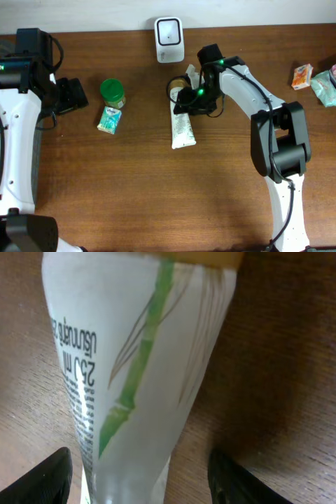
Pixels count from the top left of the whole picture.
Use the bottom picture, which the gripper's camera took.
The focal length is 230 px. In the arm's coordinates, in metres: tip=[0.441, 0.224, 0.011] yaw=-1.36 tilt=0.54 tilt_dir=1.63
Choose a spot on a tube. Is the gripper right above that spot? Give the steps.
Tube: pixel (135, 371)
Spot straight below the gripper: (138, 460)
Offset right in the image ≈ 0.007 m
Offset up in the image ≈ 0.044 m
Image right, in the arm's axes = (cos(yaw), sin(yaw)) = (cos(-1.36), sin(-1.36)) = (0.209, -0.978)
Image up, in the arm's axes = (-sin(yaw), cos(yaw)) = (0.978, 0.209)
Move = offset right · image right + offset up · image up = 0.007 · (0.209, -0.978) + 0.044 · (0.978, 0.209) = (0.044, 0.002) m
Target = tip + move = (0.441, 0.224) + (0.044, 0.002) = (0.485, 0.226) m
Length of the move = √(0.044² + 0.002²) = 0.044 m
Lined up (within 0.02 m)? 0.044 ≥ 0.02, so no
